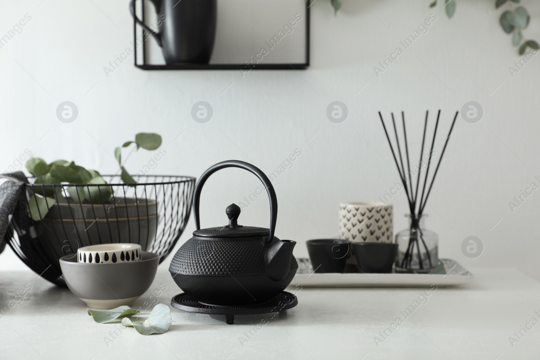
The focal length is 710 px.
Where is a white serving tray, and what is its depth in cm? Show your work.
Location: (381, 279)
Edge pixels: (292, 280), (472, 277)
Size in pixels = sqrt((472 - 292)**2 + (280 - 277)**2) = 180 px
Real size ~ 29.4 cm
Depth = focal length * real size / size in pixels = 710 * 29.4 / 180 = 116.0 cm
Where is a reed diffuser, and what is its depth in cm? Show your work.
Location: (415, 234)
Edge pixels: (419, 272), (425, 111)
Size in pixels = sqrt((425 - 419)**2 + (272 - 111)**2) = 161 px
Real size ~ 27.9 cm
Depth = focal length * real size / size in pixels = 710 * 27.9 / 161 = 123.0 cm
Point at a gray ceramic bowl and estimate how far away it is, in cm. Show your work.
Location: (109, 279)
Edge pixels: (66, 283), (155, 276)
Size in pixels = sqrt((155 - 66)**2 + (283 - 276)**2) = 89 px
Real size ~ 12.8 cm
Depth = focal length * real size / size in pixels = 710 * 12.8 / 89 = 102.1 cm
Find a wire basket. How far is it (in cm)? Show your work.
Location: (100, 219)
Edge pixels: (10, 237), (190, 201)
Size in pixels = sqrt((190 - 10)**2 + (237 - 201)**2) = 184 px
Real size ~ 28.9 cm
Depth = focal length * real size / size in pixels = 710 * 28.9 / 184 = 111.5 cm
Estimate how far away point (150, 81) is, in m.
1.486
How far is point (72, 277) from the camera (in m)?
1.021
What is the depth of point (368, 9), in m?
1.453
